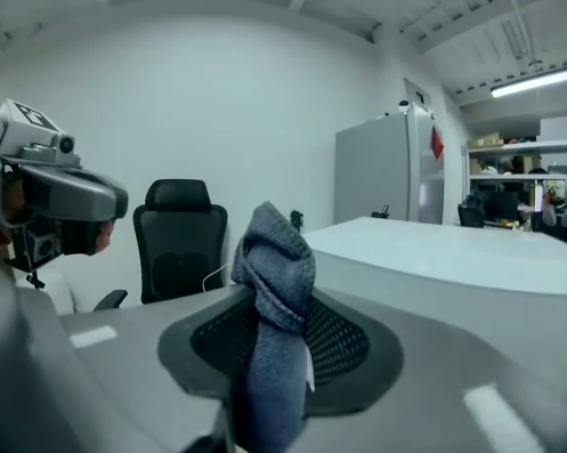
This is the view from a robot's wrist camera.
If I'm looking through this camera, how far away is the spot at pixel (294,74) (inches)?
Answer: 37.6 in
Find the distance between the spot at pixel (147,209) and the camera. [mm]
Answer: 802 mm
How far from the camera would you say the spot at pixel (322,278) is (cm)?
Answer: 20.3 cm
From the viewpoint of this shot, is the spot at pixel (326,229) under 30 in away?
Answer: yes
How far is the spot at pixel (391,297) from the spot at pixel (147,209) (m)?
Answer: 1.080 m
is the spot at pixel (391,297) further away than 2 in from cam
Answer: yes
